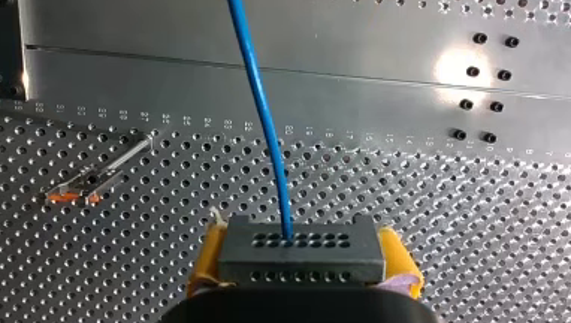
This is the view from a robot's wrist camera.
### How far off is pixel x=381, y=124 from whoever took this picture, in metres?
0.440 metres

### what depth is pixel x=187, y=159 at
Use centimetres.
45.1 centimetres

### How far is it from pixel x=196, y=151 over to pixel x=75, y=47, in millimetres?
144 millimetres

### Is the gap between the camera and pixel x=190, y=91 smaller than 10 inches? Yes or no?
no

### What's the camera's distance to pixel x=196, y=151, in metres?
0.449 metres

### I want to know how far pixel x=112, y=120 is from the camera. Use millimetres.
441 millimetres

